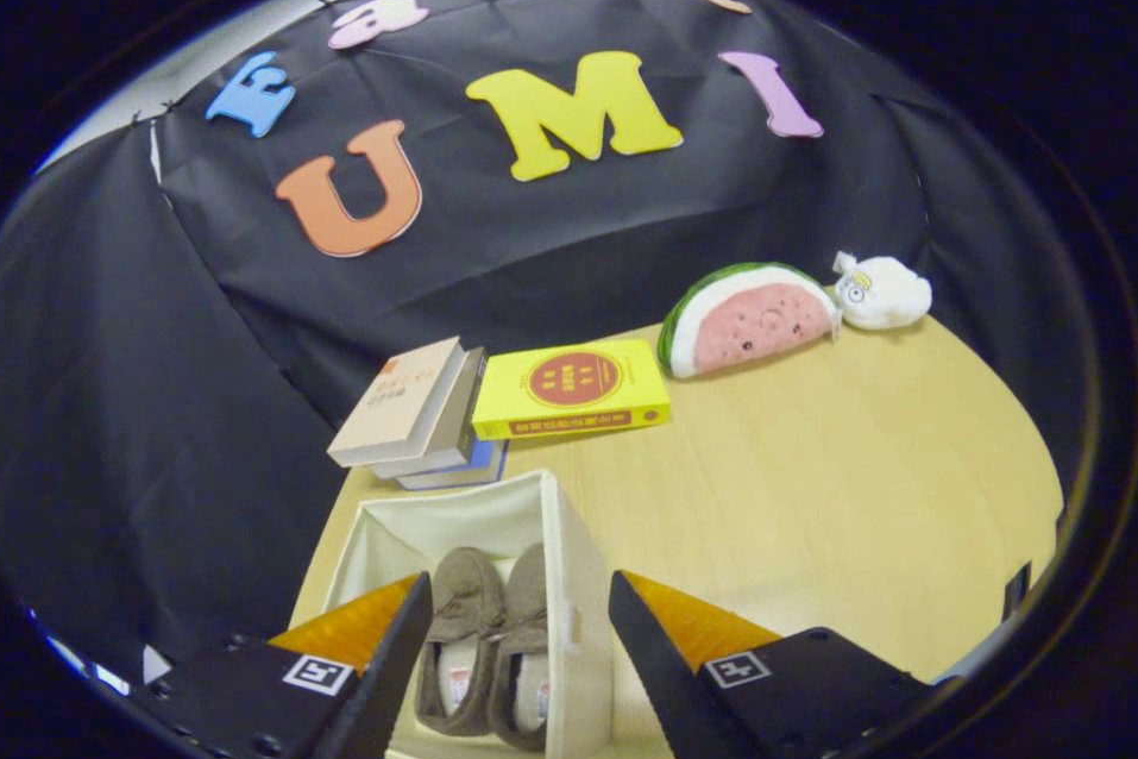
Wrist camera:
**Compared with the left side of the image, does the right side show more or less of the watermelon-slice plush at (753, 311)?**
more

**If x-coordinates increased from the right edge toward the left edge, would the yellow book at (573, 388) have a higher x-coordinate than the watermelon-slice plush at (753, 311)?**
yes

